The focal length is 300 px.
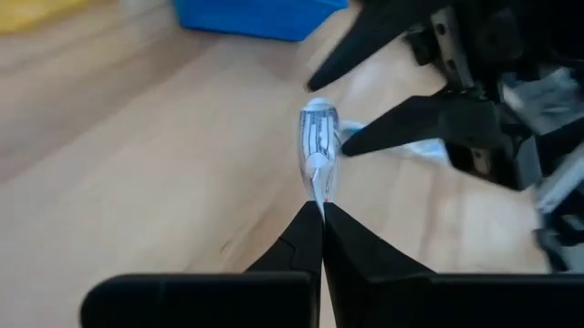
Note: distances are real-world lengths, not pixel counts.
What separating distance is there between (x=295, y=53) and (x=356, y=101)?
0.081m

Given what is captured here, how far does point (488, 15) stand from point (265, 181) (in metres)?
0.157

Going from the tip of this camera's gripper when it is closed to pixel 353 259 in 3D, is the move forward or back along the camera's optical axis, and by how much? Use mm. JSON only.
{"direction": "back", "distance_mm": 45}

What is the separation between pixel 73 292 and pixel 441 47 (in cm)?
22.2

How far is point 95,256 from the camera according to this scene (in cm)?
14.1

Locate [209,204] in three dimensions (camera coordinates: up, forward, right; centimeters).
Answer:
(-2.3, 18.1, -5.2)

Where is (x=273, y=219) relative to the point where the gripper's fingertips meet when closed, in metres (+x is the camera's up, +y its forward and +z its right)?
(-0.016, 0.089, -0.024)

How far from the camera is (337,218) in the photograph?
3.50 inches

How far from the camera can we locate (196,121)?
0.203 m

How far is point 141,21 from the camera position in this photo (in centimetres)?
21.8

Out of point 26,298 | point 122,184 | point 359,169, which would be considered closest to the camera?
point 26,298

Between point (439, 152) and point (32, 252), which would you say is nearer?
point (32, 252)

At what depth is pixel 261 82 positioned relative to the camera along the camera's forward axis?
0.828ft

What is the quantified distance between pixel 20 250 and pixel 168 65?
14.1 cm

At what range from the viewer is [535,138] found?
15.9 cm

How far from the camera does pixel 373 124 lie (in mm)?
170

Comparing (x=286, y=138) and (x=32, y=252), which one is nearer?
(x=32, y=252)

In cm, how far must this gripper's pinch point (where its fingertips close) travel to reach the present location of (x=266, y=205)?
9.6

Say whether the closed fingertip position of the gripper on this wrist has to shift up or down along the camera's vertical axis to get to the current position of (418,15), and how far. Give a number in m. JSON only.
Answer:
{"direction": "up", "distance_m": 0.088}

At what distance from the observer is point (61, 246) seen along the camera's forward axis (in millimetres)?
136

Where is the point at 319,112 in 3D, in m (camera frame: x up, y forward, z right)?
(0.026, 0.143, 0.012)

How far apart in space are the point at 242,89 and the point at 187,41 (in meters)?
0.057

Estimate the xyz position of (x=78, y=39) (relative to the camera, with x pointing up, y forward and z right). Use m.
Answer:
(0.081, 0.186, -0.137)

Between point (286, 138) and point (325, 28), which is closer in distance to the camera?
point (286, 138)

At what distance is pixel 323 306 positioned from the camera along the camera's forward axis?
18.9 cm

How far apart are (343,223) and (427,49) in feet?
0.459

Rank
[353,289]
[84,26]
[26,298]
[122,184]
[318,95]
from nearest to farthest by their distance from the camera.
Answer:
[353,289] → [26,298] → [122,184] → [84,26] → [318,95]
